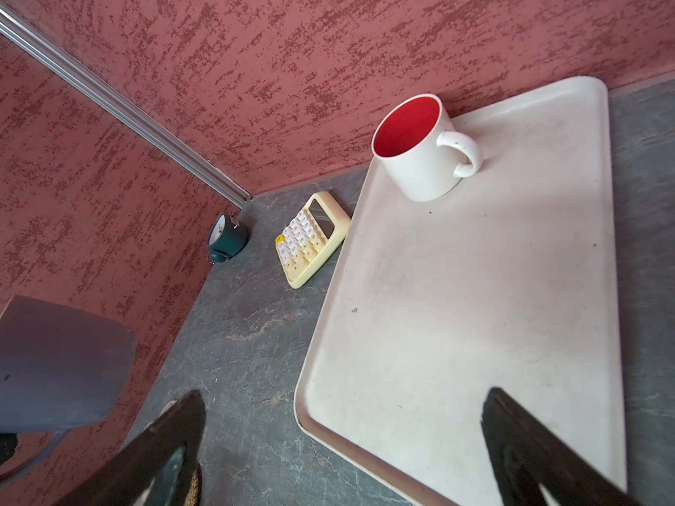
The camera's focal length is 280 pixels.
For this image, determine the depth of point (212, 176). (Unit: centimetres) 73.5 centimetres.
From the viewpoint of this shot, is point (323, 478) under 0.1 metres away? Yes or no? No.
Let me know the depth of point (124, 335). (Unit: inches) 9.1 inches.
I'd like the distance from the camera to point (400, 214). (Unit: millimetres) 365 millimetres.
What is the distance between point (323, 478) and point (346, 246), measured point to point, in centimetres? 24.2 centimetres.
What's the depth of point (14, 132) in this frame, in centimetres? 50.6 centimetres.
